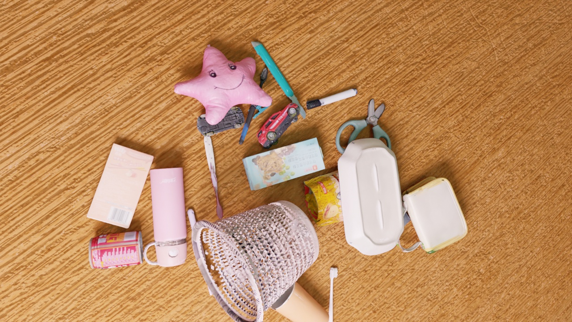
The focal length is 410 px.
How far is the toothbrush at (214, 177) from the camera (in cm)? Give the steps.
Edges: (206, 135), (222, 218)
Actual span across the line of sight ≈ 18.2 cm
Span in the image = sqrt((222 - 206)^2 + (218 - 135)^2) = 85 px
Distance = focal length * actual span / span in the image = 410 * 18.2 / 85 = 87.8 cm
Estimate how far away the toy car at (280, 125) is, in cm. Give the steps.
Edges: (296, 104), (260, 144)
Actual span across the line of sight ≈ 11.9 cm
Span in the image = sqrt((296 - 260)^2 + (144 - 104)^2) = 54 px
Distance = focal length * actual span / span in the image = 410 * 11.9 / 54 = 90.4 cm
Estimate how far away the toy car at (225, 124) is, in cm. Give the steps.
Edges: (197, 127), (244, 115)
Actual span across the line of sight ≈ 10.5 cm
Span in the image = sqrt((244 - 197)^2 + (127 - 115)^2) = 49 px
Distance = focal length * actual span / span in the image = 410 * 10.5 / 49 = 87.9 cm
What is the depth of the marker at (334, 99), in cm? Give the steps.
Edges: (306, 106), (357, 91)
Actual span across the line of sight ≈ 12.5 cm
Span in the image = sqrt((357 - 306)^2 + (106 - 91)^2) = 53 px
Distance = focal length * actual span / span in the image = 410 * 12.5 / 53 = 96.7 cm
